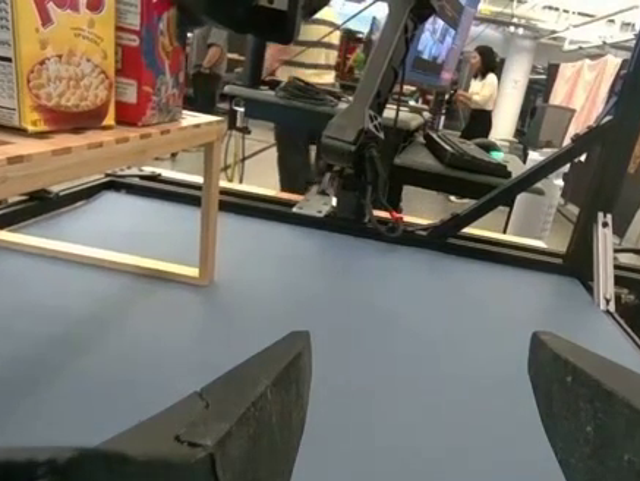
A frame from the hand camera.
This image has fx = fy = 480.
* **the box at (28,46) distance along gripper axis:** 15.3 centimetres
* **lateral move to align with the box at (28,46):** 18.1 centimetres to the left
